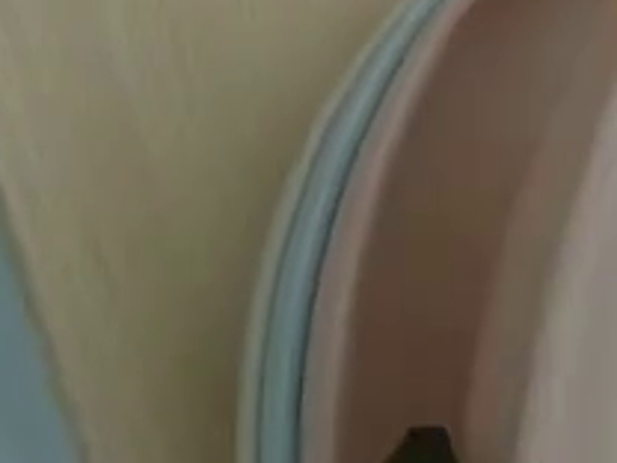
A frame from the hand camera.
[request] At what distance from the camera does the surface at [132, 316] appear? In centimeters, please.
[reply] 16.0 cm, roughly.
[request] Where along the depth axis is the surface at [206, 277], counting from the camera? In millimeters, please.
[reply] Maybe 166 mm.
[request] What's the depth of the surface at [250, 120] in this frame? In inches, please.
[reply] Maybe 6.7 in.
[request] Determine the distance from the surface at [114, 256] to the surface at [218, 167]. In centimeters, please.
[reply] It comes to 2.4 cm.
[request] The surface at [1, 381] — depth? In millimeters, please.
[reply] It's 291 mm away.
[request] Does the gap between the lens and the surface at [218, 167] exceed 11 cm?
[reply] yes
